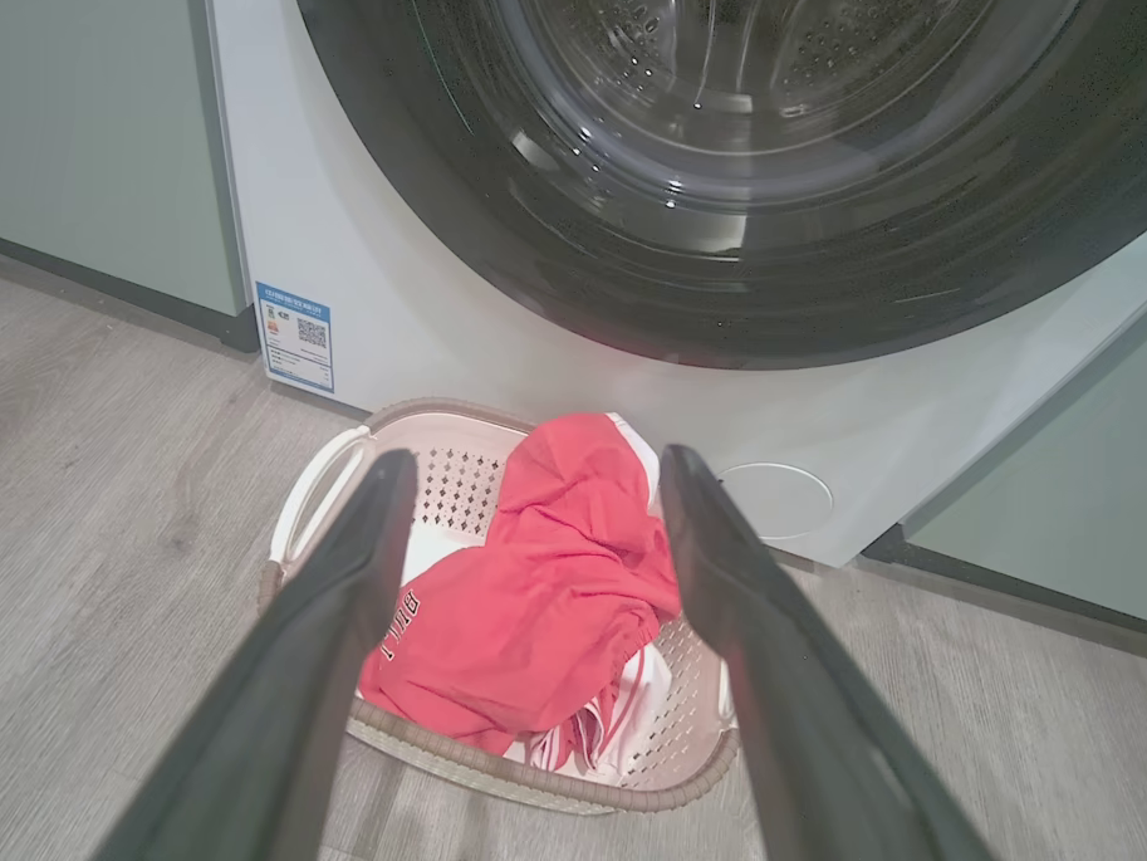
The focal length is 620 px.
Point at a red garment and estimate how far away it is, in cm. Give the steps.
Pixel: (527, 617)
Opposite edges: (474, 547), (622, 667)
Apparent size = √((622 - 474)² + (667 - 547)²) = 191 px
Real size ≈ 13.5 cm
Distance = focal length × real size / apparent size = 620 × 13.5 / 191 = 43.8 cm
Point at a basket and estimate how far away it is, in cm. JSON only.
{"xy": [460, 438], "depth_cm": 50.9}
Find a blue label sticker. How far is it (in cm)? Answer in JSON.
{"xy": [298, 343], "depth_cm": 58.2}
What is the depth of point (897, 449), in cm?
50.4
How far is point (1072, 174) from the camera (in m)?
0.307
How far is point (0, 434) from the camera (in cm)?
56.6
